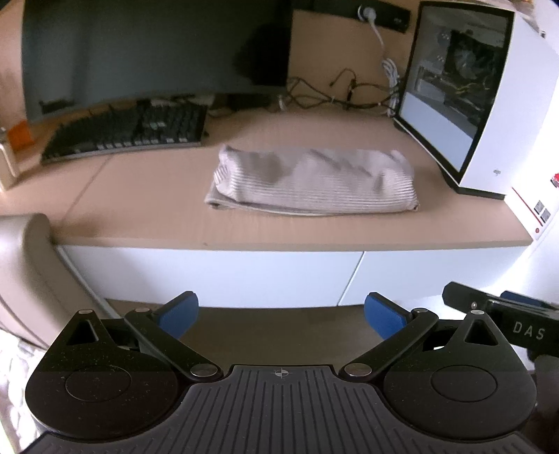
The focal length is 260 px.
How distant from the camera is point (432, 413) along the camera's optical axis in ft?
0.13

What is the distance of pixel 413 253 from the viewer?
0.36 metres

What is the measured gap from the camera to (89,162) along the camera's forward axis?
434 millimetres

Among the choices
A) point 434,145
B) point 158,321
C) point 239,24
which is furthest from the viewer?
point 434,145

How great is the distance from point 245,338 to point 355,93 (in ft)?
3.13

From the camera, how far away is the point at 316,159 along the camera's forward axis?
363 mm

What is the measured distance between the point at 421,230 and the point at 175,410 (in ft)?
1.34

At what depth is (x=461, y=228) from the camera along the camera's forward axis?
1.245ft

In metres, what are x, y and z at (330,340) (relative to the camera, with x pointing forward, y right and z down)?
(0.982, 0.209, 0.452)

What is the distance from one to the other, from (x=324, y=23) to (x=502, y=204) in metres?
0.66

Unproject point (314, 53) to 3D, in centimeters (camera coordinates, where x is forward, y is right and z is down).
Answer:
(60.5, 10.0, -48.5)

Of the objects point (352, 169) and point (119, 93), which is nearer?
point (352, 169)

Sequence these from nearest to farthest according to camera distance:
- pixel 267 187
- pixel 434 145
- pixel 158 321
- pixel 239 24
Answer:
pixel 158 321 < pixel 267 187 < pixel 239 24 < pixel 434 145

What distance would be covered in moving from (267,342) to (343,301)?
24.63 inches

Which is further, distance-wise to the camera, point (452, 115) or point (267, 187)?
point (452, 115)

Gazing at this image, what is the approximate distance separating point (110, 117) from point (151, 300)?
43.1cm

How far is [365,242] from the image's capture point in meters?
0.34

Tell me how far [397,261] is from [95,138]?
63.7 centimetres

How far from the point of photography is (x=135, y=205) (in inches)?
13.98

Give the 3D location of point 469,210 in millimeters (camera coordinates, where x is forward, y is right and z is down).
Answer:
(420, 380, -36)

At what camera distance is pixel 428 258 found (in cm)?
36.9

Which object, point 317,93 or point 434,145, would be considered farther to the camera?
point 317,93

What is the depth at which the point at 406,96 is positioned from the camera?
617 millimetres
